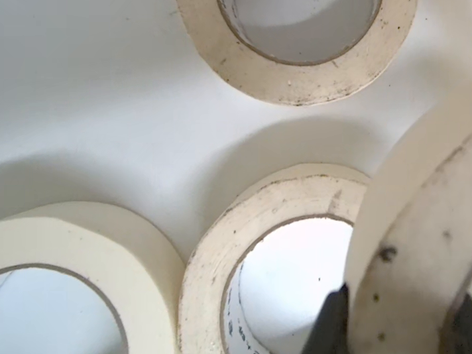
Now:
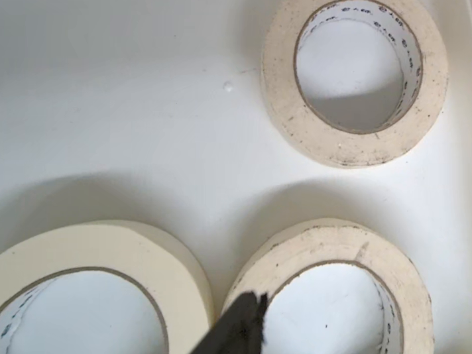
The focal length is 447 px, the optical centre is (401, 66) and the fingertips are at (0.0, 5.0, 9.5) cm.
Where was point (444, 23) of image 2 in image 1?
out of view
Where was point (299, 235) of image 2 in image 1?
[257, 194]
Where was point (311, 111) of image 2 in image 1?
[248, 48]
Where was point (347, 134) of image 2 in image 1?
[296, 67]
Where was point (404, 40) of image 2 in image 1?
out of view
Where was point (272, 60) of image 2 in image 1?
out of view
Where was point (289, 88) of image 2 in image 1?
[215, 25]
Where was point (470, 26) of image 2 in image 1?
out of view
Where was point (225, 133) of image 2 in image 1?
[164, 88]
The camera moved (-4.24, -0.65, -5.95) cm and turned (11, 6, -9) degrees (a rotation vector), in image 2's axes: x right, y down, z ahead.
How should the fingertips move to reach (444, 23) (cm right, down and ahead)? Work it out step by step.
Match in image 1: out of view, so can't triangulate
Depth ≈ 32.3 cm
Right of the camera ≈ 3.1 cm
Down from the camera ≈ -2.9 cm
Offset = (right, down, depth) - fingertips = (3.1, -2.9, 32.3) - (0.0, 5.0, 9.5) = (3.1, -7.9, 22.8) cm
Between the fingers? no
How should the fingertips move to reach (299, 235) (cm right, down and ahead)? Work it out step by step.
Match in image 1: (257, 194)
Lens distortion: small
Without the rotation = (257, 194) rotated by (-11, -6, 9) degrees = (162, 270)
Parallax in x = 162 - 299 = -137 px
Pixels from centre = 162 - 401 = -239 px
Depth = (focal length × move right - pixels from centre × move ahead) / parallax = (447 × (-4.24) - (-239) × (-5.95)) / (-137) = (-1895.28 - 1422.05) / (-137) = -3317.33 / (-137) = 24.2 cm
Right of the camera ≈ -5.5 cm
Down from the camera ≈ 8.5 cm
Offset = (right, down, depth) - fingertips = (-5.5, 8.5, 24.2) - (0.0, 5.0, 9.5) = (-5.5, 3.5, 14.7) cm
Between the fingers? no
